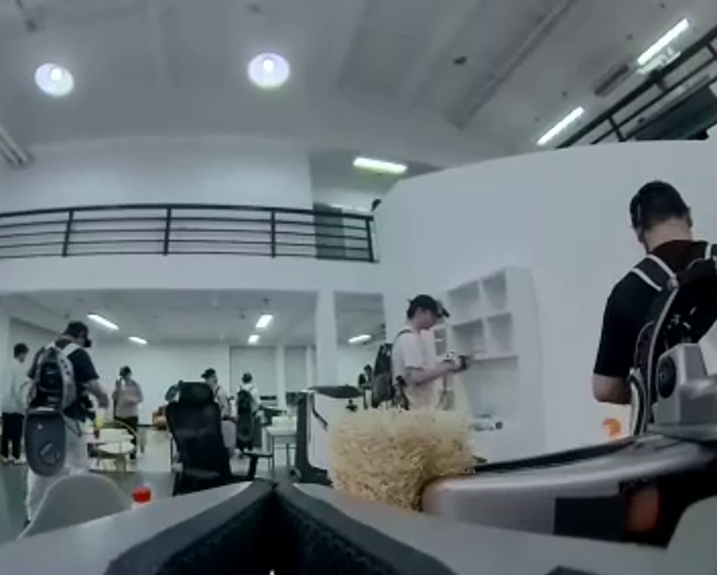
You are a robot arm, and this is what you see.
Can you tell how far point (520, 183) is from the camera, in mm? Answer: Somewhere near 2573 millimeters.
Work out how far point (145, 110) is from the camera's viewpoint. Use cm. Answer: Around 370.8 centimeters.
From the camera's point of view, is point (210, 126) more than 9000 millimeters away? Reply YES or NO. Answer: NO
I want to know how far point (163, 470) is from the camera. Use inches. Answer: Somewhere near 113.9 inches.
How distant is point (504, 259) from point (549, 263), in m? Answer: They're about 0.407 meters apart.
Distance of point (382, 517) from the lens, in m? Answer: It's 0.070 meters away.
